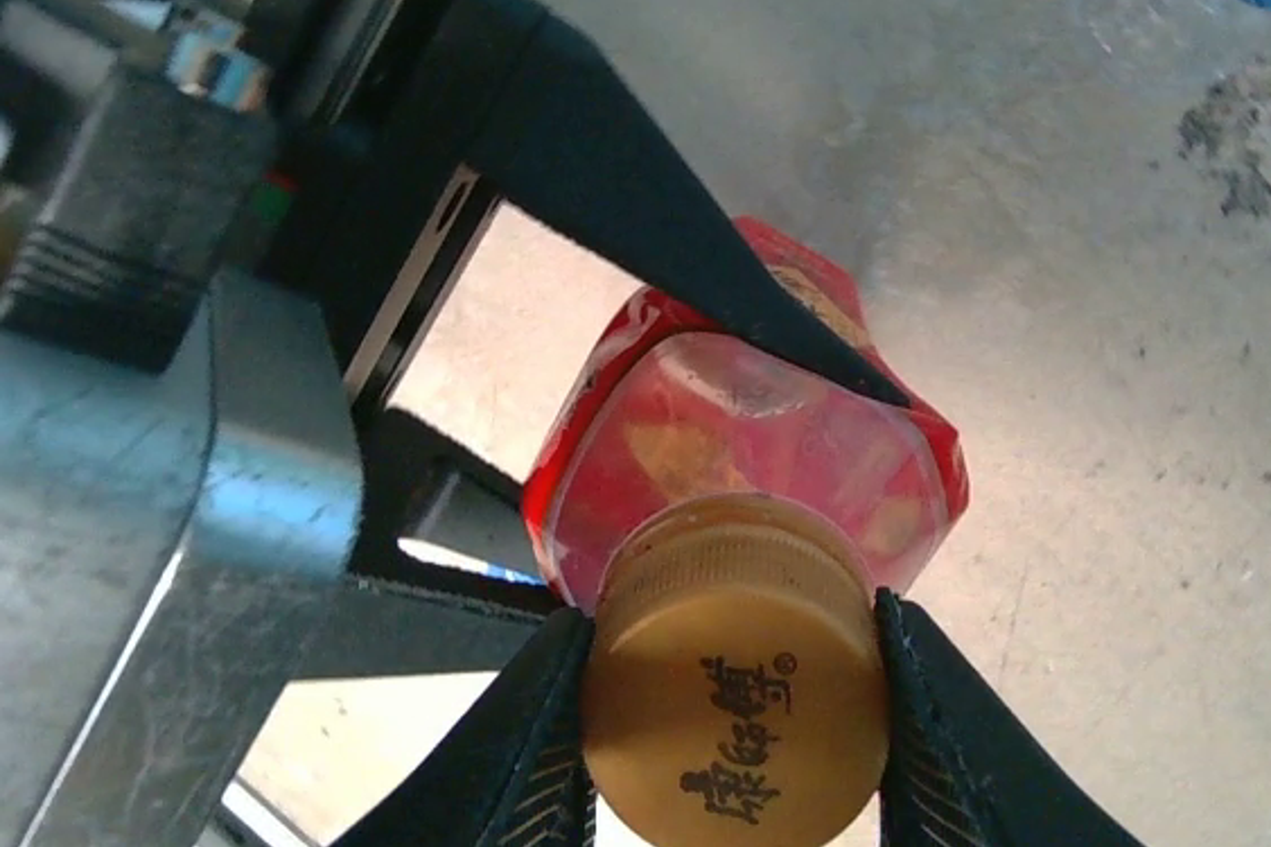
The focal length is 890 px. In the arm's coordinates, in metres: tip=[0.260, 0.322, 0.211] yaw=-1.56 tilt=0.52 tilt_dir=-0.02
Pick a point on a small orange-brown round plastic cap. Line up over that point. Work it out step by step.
Small orange-brown round plastic cap: pixel (734, 687)
Going straight down, the gripper lands at: (736, 651)
Offset right in the image ~ 0.000 m
Offset up in the image ~ 0.002 m
Image right, in the arm's axes = (cos(yaw), sin(yaw)) = (cos(-1.56), sin(-1.56)) = (0.011, -1.000)
Image up, in the arm's axes = (-sin(yaw), cos(yaw)) = (1.000, 0.011)
Move = offset right * image right + offset up * image up = 0.000 * (0.011, -1.000) + 0.002 * (1.000, 0.011) = (0.002, 0.000) m
Target = tip + move = (0.260, 0.322) + (0.002, 0.000) = (0.262, 0.322) m
Length of the move = sqrt(0.002**2 + 0.000**2) = 0.002 m
Lined up already (within 0.02 m)? 0.002 < 0.02, so yes
